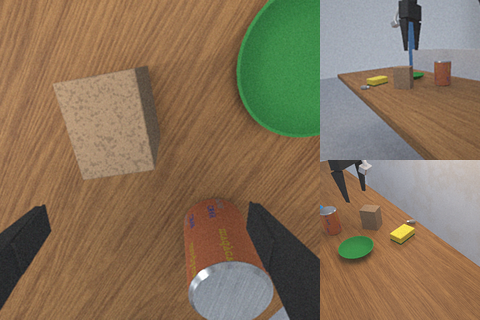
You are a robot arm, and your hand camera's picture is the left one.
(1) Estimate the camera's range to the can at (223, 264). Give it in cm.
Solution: The can at (223, 264) sits about 20.6 centimeters away.
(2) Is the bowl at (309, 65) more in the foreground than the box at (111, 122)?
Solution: Nope.
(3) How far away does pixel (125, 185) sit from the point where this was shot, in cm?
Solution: 30.4 centimeters or so.
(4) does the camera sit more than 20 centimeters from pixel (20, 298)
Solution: Yep.
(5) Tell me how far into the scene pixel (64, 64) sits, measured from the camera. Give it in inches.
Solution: Roughly 10.1 inches from the viewpoint.
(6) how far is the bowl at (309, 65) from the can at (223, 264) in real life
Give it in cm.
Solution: I'd say 20.4 centimeters.
